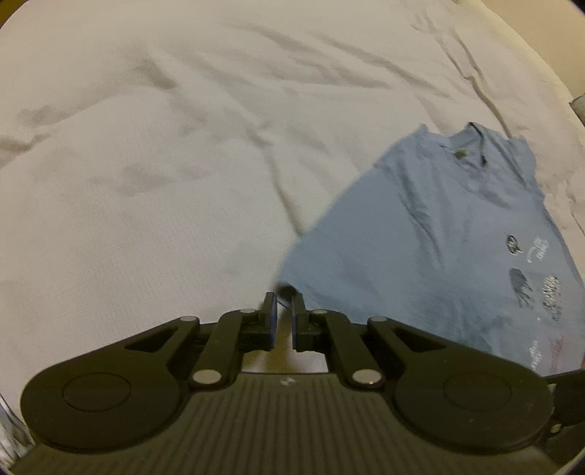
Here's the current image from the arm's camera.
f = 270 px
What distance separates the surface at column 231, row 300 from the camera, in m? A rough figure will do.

~0.16 m

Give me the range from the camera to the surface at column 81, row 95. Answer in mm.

~152 mm

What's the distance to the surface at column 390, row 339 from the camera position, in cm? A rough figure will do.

~8 cm

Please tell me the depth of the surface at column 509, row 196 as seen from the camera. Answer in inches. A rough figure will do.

~13 in

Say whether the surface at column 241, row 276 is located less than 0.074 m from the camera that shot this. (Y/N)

N

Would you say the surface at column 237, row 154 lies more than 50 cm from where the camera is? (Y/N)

N

